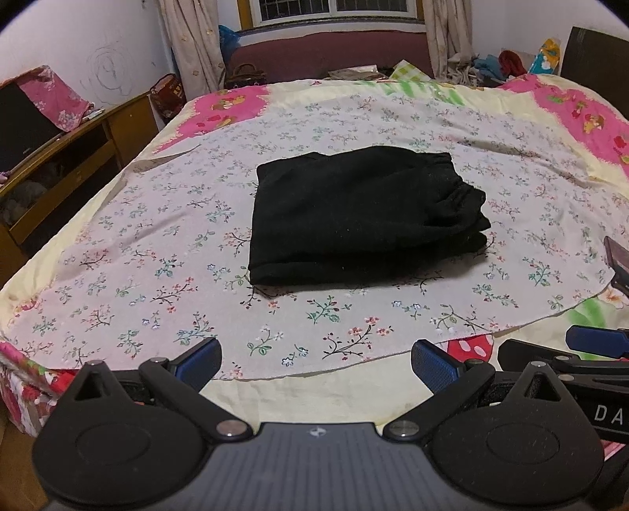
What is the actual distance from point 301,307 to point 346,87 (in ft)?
2.626

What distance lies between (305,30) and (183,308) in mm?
2427

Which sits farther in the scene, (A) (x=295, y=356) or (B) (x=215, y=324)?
(B) (x=215, y=324)

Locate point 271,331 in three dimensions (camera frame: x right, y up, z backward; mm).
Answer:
(-42, -55, -258)

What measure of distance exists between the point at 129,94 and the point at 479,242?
233.4cm

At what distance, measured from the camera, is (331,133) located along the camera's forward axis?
0.595m

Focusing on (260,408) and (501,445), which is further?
(260,408)

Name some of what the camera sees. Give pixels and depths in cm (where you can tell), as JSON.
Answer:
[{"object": "wooden cabinet", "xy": [70, 157]}, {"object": "floral sheet", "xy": [157, 244], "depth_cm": 37.7}, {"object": "curtained window", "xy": [334, 10]}]

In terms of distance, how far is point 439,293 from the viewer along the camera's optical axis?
0.871ft

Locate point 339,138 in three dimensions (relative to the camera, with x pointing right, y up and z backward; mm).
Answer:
(43, 275, -567)

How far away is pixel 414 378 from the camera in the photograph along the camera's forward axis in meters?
0.199

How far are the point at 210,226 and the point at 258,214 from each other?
10.6 cm

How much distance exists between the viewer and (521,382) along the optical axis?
0.070m

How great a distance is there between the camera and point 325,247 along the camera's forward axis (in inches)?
10.84

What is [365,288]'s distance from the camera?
11.40 inches

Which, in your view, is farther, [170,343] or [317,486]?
[170,343]

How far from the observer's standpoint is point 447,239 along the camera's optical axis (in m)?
0.272

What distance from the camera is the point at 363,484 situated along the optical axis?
1.68 inches
